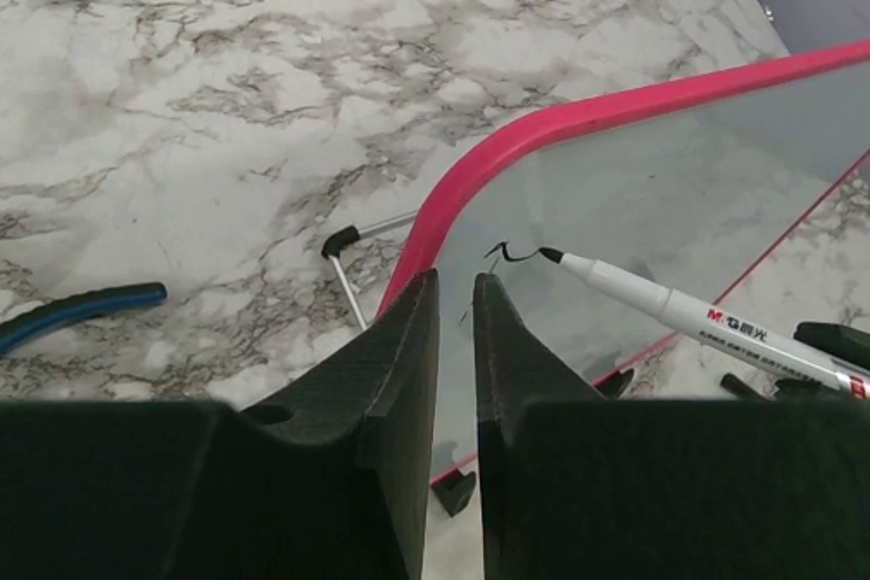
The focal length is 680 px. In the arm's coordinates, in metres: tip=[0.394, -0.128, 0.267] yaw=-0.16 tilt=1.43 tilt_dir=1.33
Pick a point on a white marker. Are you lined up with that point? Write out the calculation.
White marker: at (744, 340)
Going straight down, the gripper lands at: (234, 464)
Offset right in the image ≈ 0.073 m
Offset up in the image ≈ -0.003 m
Image right, in the arm's axes = (cos(yaw), sin(yaw)) = (cos(-0.16), sin(-0.16)) = (0.987, -0.159)
Image up, in the arm's axes = (-sin(yaw), cos(yaw)) = (0.159, 0.987)
Move = offset right × image right + offset up × image up = 0.073 × (0.987, -0.159) + (-0.003) × (0.159, 0.987) = (0.072, -0.015) m
Target = tip + move = (0.394, -0.128) + (0.072, -0.015) = (0.466, -0.143) m
Distance to move = √(0.072² + (-0.015)²) = 0.074 m
Lined up (within 0.02 m)? 0.074 ≥ 0.02, so no
